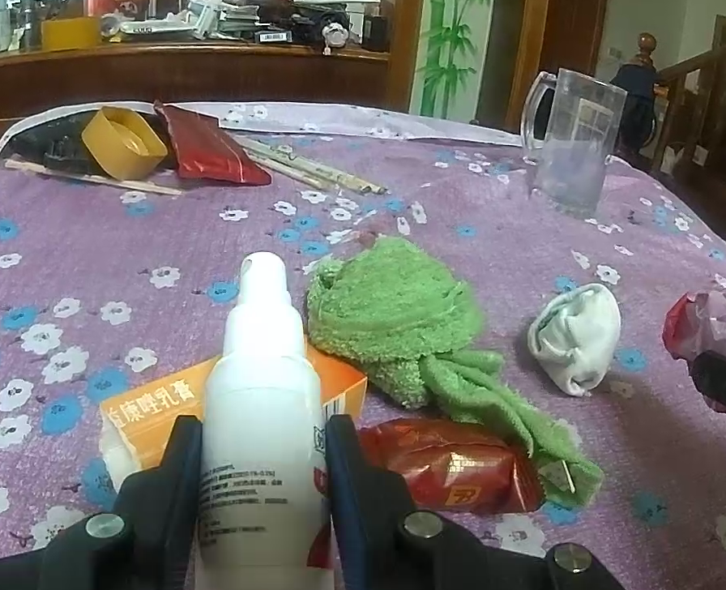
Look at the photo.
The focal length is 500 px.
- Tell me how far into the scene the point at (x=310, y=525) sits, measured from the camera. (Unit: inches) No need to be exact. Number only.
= 4
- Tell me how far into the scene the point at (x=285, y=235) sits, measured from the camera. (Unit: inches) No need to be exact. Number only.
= 14
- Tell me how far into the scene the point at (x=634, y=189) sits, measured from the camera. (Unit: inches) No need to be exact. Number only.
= 24
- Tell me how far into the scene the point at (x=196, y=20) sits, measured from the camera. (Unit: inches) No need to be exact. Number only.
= 28
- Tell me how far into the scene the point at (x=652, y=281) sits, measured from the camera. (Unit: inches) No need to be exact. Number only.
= 16
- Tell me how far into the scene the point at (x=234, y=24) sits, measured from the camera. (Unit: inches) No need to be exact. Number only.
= 29
